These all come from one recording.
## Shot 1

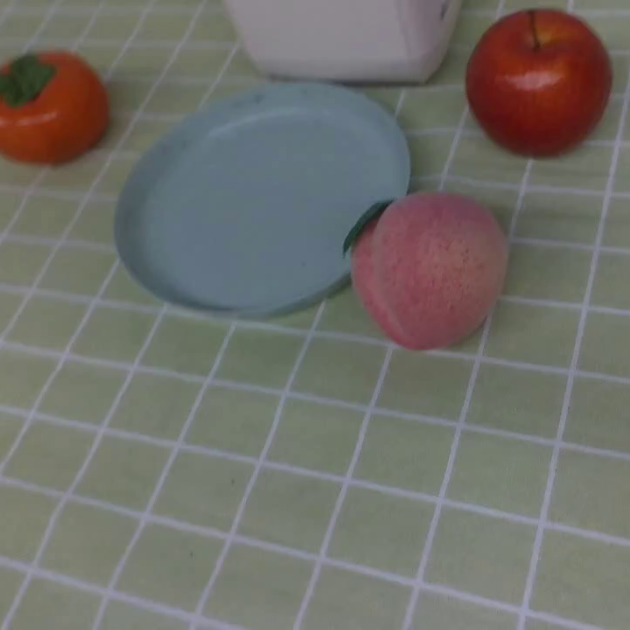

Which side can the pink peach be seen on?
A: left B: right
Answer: B
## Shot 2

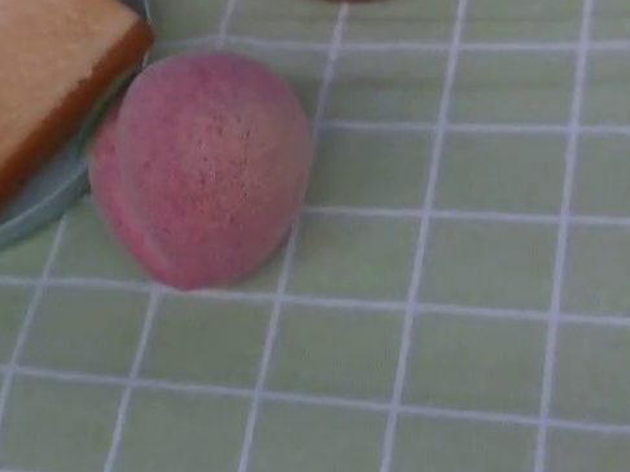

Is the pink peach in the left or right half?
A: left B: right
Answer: A
